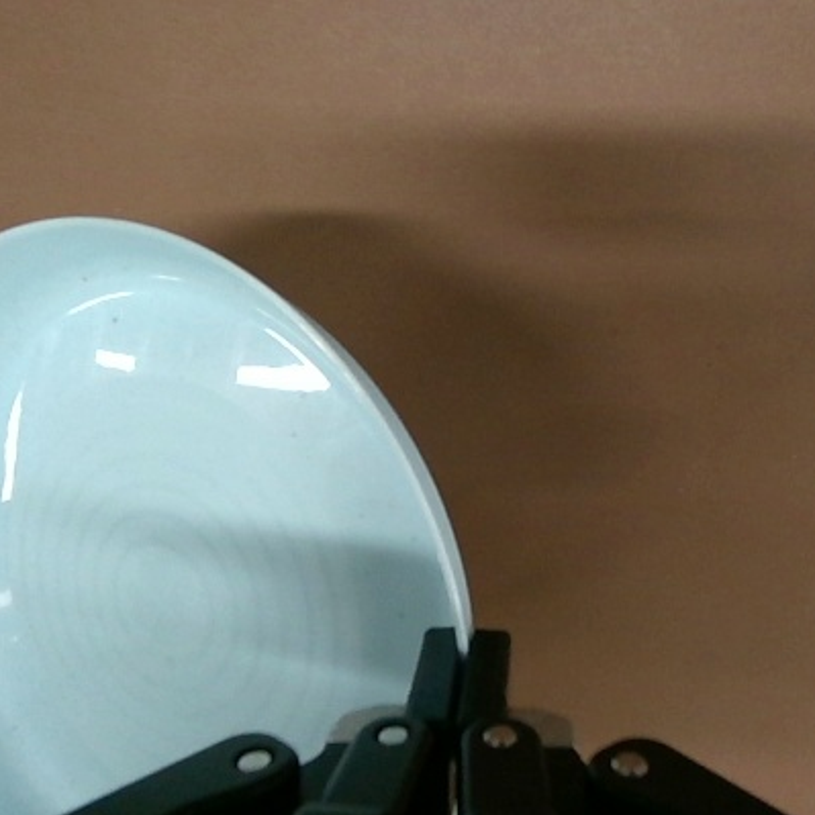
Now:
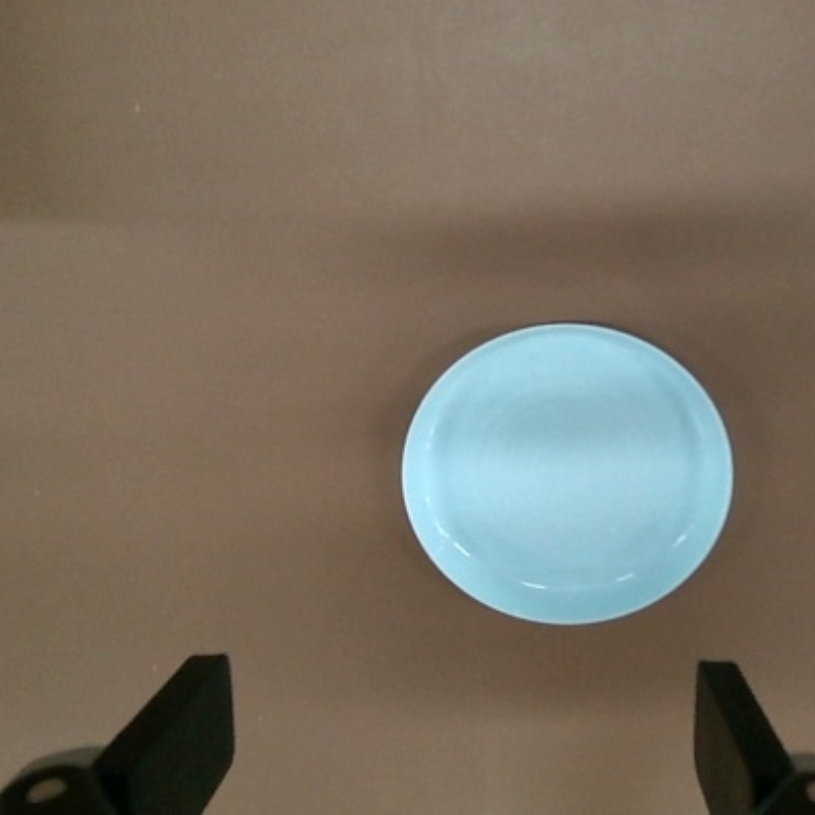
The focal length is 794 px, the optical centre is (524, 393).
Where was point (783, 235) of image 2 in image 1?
[709, 209]
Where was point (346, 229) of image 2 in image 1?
[28, 150]
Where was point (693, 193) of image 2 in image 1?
[570, 130]
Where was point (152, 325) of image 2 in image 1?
out of view
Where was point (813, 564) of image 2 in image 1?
[724, 677]
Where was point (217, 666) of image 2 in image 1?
on the gripper
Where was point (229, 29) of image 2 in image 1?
out of view
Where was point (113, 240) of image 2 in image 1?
out of view
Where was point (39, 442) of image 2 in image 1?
out of view
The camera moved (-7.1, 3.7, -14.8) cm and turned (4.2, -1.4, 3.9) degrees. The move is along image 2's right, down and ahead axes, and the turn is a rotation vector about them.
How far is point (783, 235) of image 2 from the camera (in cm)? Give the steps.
Same point in image 1: (709, 209)
Lens distortion: small
With the camera's turn undone = (709, 209) rotated by (-4.2, 1.4, -3.9) degrees = (716, 256)
Disparity in x = 716 - 783 = -67 px
Pixels from centre = 716 - 524 = 192 px
Depth = (focal length * move right - pixels from centre * move ahead) / disparity = (794 * (-7.1) - 192 * (-14.8)) / (-67) = (-5637.4 - (-2841.6)) / (-67) = -2795.8 / (-67) = 41.7 cm
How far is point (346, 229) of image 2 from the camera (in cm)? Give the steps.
Same point in image 1: (28, 150)
Lens distortion: small
With the camera's turn undone = (28, 150) rotated by (-4.2, 1.4, -3.9) degrees = (50, 248)
Disparity in x = 50 - 346 = -296 px
Pixels from centre = 50 - 524 = -474 px
Depth = (focal length * move right - pixels from centre * move ahead) / disparity = (794 * (-7.1) - (-474) * (-14.8)) / (-296) = (-5637.4 - 7015.2) / (-296) = -12652.6 / (-296) = 42.7 cm
